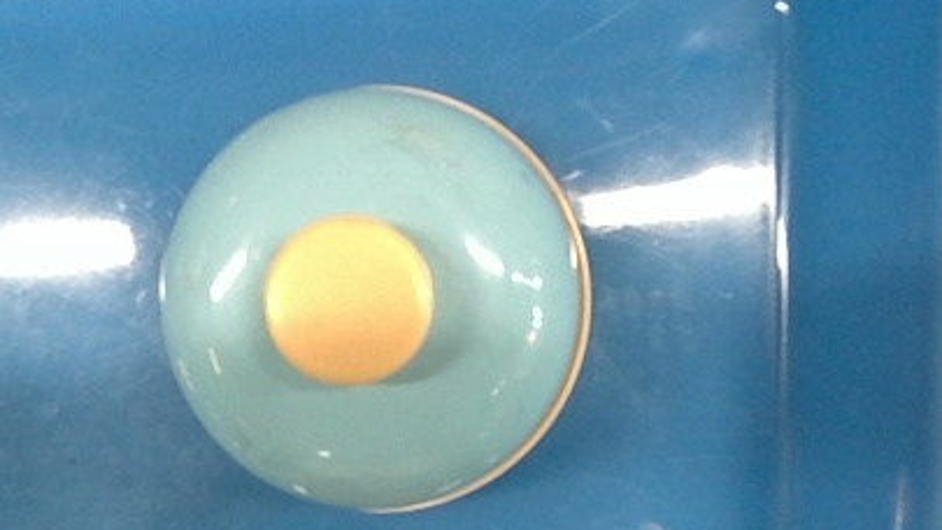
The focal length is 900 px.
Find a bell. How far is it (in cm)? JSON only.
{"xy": [375, 296], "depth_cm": 10.4}
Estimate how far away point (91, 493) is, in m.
0.15
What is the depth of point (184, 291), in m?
0.12
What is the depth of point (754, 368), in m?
0.14
